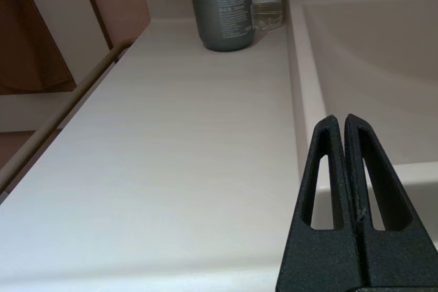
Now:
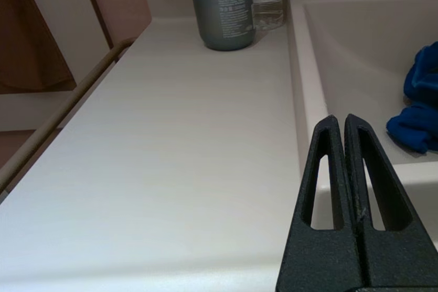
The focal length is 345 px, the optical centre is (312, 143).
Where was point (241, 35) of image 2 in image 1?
[240, 36]
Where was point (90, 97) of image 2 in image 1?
[89, 98]
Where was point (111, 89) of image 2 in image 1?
[111, 90]
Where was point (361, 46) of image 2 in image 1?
[360, 47]
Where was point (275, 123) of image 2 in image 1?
[274, 123]
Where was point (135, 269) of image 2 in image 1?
[134, 269]
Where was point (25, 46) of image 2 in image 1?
[25, 47]
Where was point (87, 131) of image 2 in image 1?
[87, 132]
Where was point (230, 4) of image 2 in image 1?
[229, 5]
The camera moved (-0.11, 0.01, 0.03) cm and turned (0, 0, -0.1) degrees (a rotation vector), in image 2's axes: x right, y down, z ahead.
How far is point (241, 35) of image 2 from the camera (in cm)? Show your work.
Same point in image 1: (240, 36)
Lens distortion: small
With the camera's turn undone = (240, 36) rotated by (0, 0, 0.1) degrees = (240, 36)
Parallax in x = 240 - 241 = -1 px, too small to triangulate
Estimated depth ≈ 44.7 cm
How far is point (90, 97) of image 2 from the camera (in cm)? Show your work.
Same point in image 1: (89, 98)
Lens distortion: small
With the camera's turn undone = (89, 98) rotated by (0, 0, 0.1) degrees = (89, 98)
Parallax in x = 89 - 90 = -1 px, too small to triangulate
Estimated depth ≈ 36.9 cm
